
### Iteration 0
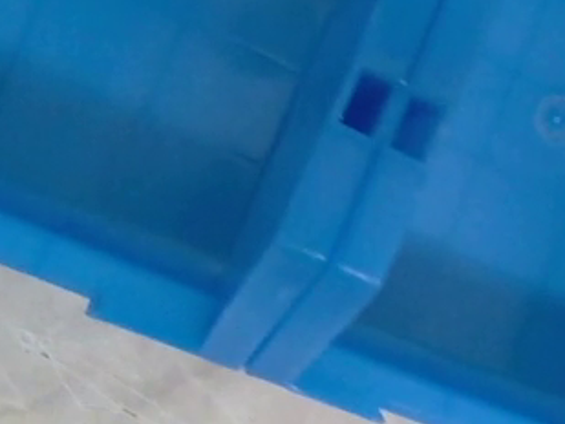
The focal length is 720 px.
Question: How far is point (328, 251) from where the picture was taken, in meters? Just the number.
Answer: 0.136

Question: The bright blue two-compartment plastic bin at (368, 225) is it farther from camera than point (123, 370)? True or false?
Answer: false

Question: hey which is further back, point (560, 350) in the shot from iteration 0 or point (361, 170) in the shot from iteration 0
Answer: point (560, 350) in the shot from iteration 0


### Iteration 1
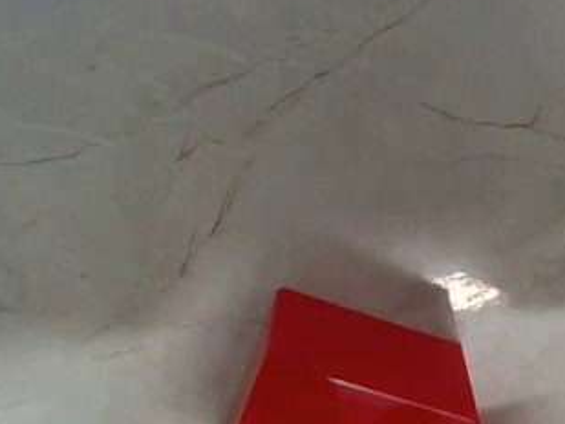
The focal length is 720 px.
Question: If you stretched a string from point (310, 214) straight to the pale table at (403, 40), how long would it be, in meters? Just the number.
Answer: 0.029


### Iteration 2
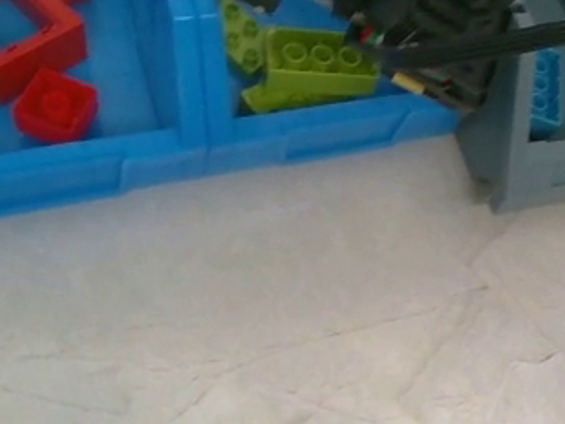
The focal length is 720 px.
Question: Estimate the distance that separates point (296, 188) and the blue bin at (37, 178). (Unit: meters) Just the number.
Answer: 0.142

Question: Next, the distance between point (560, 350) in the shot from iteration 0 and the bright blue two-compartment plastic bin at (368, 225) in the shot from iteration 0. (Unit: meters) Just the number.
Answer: 0.152

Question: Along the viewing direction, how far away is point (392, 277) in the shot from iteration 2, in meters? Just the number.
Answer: 0.409


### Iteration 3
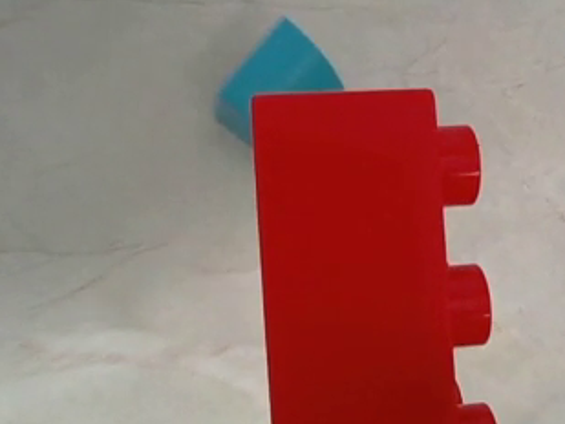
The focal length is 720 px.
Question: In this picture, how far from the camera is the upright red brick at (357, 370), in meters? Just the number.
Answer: 0.072

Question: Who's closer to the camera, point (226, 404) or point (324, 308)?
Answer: point (324, 308)

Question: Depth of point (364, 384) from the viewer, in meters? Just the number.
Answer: 0.072

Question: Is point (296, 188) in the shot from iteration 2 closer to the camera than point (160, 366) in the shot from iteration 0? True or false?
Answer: false

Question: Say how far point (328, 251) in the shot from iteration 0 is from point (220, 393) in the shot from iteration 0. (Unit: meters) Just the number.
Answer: 0.125

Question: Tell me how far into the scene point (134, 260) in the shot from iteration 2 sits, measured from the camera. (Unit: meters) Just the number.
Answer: 0.392

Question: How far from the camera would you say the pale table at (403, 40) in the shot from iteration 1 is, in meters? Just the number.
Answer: 0.096

